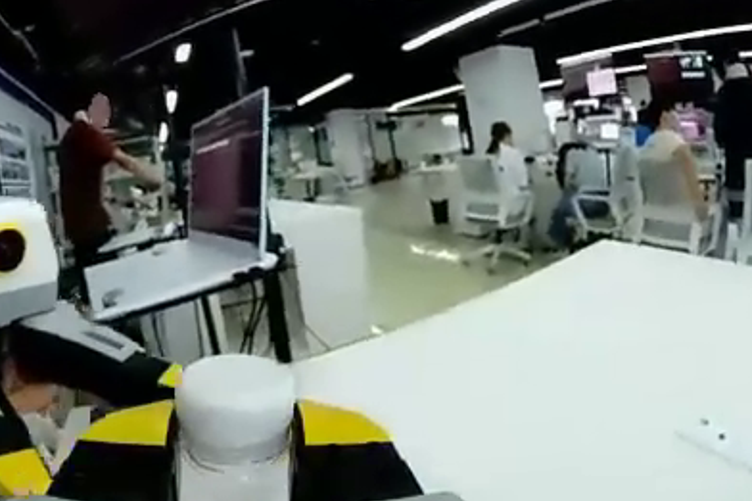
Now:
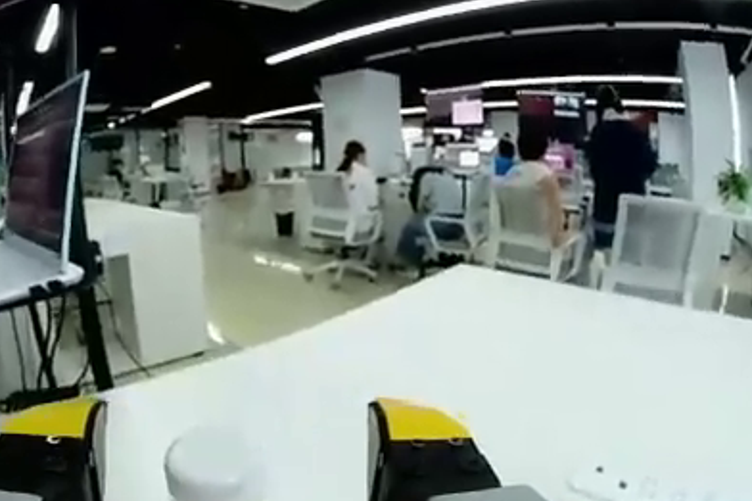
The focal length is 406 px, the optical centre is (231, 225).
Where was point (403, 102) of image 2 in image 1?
[541, 76]
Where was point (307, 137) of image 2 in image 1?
[453, 120]
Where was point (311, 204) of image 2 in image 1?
[464, 189]
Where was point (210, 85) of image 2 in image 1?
[352, 77]
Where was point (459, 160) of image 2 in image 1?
[600, 133]
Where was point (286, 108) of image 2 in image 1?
[429, 93]
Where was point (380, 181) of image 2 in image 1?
[528, 161]
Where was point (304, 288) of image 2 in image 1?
[461, 275]
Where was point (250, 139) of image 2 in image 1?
[398, 127]
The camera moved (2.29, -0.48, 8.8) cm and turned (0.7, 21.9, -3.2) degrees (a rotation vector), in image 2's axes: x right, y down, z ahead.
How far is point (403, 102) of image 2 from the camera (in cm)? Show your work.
In image 1: (541, 76)
Lens distortion: too large to triangulate
Depth by eye ≈ 549.5 cm
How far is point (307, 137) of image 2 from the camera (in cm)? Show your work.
In image 1: (453, 120)
Lens distortion: too large to triangulate
Depth by eye ≈ 564.3 cm
